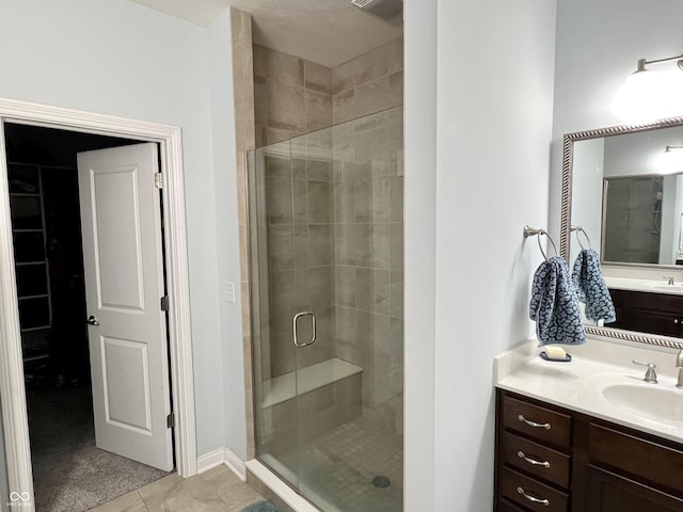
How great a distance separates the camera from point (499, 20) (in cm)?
155

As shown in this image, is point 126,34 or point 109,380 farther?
point 109,380

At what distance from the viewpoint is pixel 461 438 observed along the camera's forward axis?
1.48 m

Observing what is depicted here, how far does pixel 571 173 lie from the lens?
191cm

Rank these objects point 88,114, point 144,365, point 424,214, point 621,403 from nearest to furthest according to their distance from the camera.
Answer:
point 424,214
point 621,403
point 88,114
point 144,365

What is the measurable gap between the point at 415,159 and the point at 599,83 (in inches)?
46.8

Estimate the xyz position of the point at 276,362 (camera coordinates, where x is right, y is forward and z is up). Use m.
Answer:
(-0.41, 2.32, -0.67)

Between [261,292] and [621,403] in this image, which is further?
[261,292]

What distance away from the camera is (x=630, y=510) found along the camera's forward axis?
132 centimetres

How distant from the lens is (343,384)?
206 centimetres

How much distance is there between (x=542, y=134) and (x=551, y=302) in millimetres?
865

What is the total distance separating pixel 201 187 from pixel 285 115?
0.87 metres

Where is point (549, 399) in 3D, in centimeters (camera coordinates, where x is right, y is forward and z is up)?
(84, 149, -58)

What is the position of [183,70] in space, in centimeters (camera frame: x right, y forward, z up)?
(-95, 220, 110)

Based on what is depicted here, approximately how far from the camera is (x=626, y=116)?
1718mm

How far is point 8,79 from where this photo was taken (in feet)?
5.53

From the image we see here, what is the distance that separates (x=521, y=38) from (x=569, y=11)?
47 centimetres

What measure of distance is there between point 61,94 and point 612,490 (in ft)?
9.64

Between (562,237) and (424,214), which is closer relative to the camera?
(424,214)

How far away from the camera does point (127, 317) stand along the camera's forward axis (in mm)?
2357

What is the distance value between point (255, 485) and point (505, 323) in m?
1.74

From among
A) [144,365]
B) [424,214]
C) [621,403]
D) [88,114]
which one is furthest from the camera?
[144,365]

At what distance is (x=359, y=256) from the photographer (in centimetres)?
195
